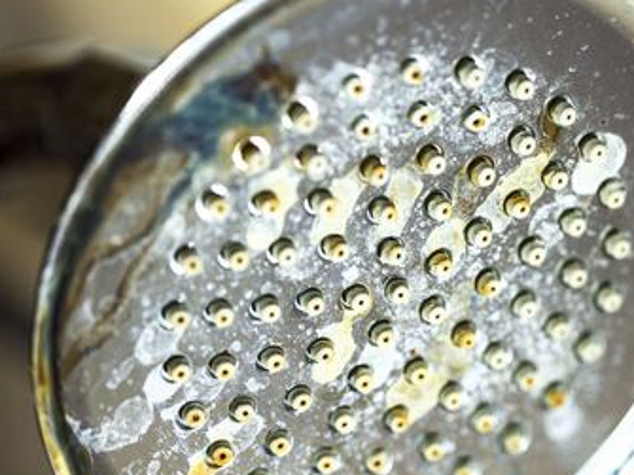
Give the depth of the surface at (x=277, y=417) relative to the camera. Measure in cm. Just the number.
25.1
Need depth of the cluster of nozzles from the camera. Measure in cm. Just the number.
24.8
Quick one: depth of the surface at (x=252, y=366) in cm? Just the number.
24.9
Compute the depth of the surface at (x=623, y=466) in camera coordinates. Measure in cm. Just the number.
26.0
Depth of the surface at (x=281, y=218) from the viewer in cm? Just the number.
24.0
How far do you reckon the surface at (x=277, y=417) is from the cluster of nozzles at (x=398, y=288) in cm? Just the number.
2.3
